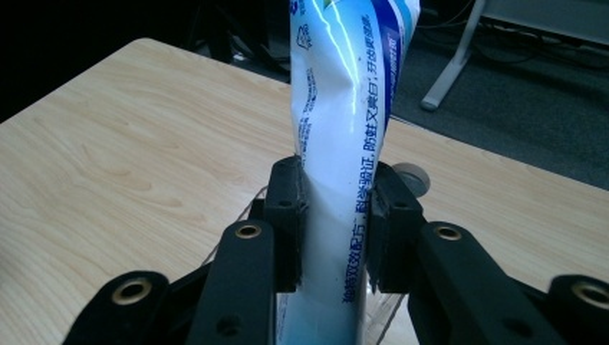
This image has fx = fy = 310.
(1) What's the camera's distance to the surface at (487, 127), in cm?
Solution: About 122.9 centimeters.
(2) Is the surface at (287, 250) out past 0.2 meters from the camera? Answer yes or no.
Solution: No
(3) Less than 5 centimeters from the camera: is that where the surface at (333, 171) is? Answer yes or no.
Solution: No
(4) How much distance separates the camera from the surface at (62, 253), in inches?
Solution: I'd say 12.8 inches.
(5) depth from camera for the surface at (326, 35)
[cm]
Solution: Maybe 7.9 centimeters.
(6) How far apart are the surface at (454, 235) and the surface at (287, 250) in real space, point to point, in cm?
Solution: 3.9 centimeters
